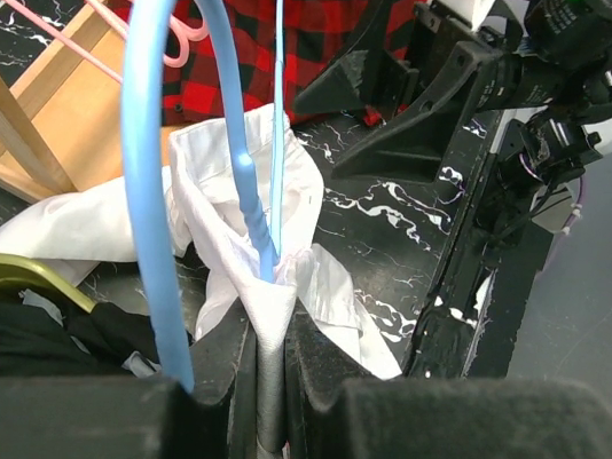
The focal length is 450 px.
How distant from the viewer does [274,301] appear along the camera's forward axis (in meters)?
0.106

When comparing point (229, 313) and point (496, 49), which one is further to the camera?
point (496, 49)

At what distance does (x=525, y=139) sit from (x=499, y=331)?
0.829 feet

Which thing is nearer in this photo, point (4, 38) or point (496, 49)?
point (496, 49)

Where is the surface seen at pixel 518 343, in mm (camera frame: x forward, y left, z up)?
(594, -275, -149)

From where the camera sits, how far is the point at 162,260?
0.193 ft

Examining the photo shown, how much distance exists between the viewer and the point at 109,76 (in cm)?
56.3

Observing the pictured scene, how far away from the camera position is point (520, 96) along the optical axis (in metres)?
0.363

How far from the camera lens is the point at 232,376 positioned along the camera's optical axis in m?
0.077

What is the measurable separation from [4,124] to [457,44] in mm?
353

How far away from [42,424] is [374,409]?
0.078ft

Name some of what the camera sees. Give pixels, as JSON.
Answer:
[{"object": "shirt", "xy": [263, 190]}]

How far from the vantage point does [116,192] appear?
0.466m

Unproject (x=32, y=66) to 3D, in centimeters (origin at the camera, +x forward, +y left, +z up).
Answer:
(52.8, 33.3, 19.8)

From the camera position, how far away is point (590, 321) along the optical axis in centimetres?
62.8

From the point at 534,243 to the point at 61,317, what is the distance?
60.3 cm

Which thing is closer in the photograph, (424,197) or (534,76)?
(534,76)

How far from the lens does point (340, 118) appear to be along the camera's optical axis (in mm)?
656
